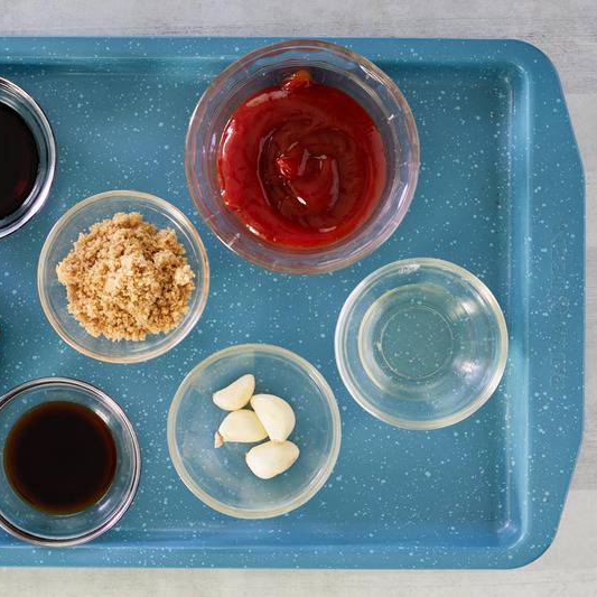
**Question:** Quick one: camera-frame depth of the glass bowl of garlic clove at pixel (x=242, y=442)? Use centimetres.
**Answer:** 55.5 cm.

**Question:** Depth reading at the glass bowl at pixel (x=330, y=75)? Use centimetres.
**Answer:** 52.6 cm.

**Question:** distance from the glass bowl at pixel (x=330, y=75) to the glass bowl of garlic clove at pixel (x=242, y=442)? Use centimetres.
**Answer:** 19.4 cm.

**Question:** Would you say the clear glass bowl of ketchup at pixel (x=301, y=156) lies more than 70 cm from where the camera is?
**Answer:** No.

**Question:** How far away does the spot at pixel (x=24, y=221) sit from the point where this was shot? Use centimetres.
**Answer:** 54.8 cm.

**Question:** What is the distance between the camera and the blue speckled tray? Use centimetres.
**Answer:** 55.7 cm.

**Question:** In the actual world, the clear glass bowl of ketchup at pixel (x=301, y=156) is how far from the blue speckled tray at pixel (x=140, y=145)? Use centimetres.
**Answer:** 9.5 cm.

